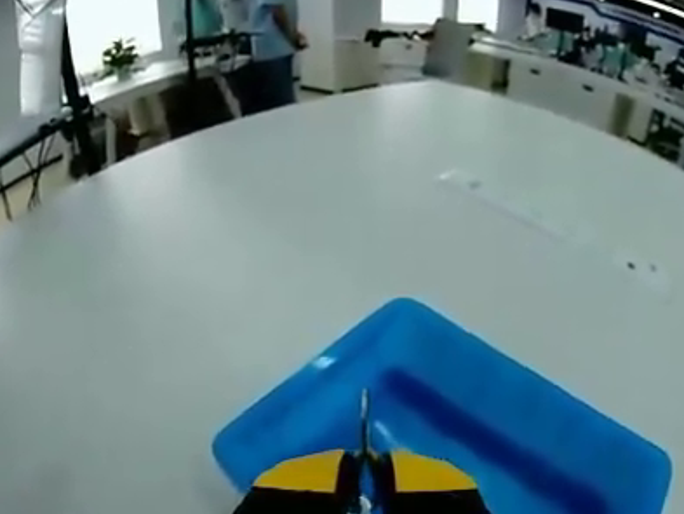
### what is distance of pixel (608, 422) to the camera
4.7 in

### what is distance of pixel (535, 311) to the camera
9.7 in

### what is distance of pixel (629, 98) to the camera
65.5 in

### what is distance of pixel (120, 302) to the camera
10.6 in

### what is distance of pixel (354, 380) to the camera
7.2 in

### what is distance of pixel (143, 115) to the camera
99.1 in

